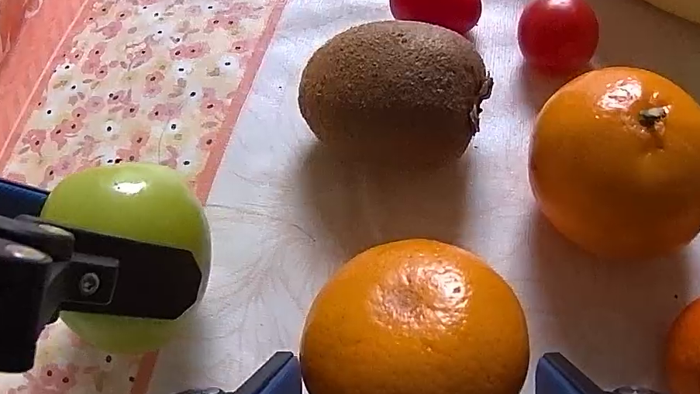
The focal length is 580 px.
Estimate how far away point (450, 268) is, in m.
0.142
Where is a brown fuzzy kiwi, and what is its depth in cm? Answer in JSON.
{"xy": [390, 91], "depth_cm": 17.0}
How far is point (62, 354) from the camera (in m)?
0.173
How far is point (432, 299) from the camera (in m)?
0.135
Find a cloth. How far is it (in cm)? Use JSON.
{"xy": [157, 28], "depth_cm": 23.7}
